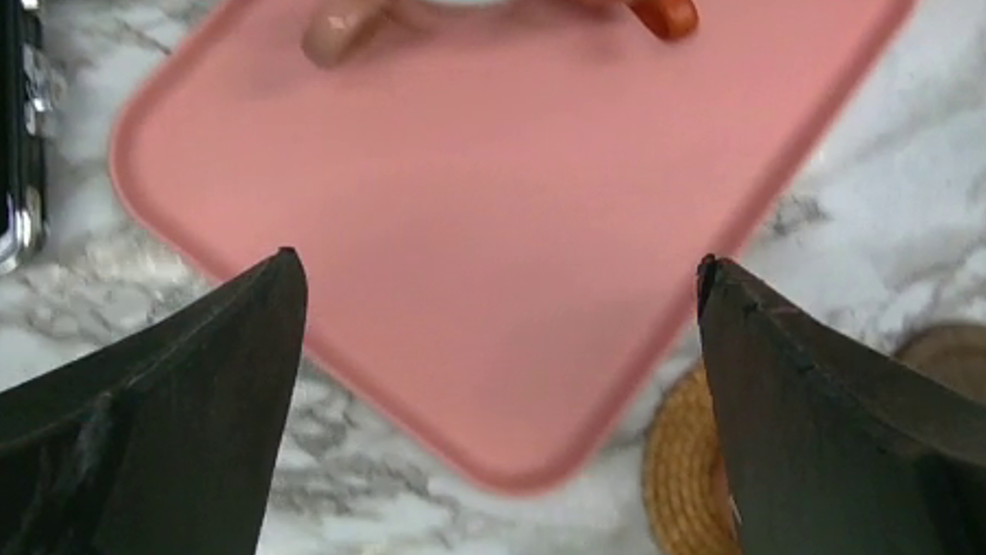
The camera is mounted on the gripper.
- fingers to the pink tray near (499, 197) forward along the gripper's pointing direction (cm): 13.2
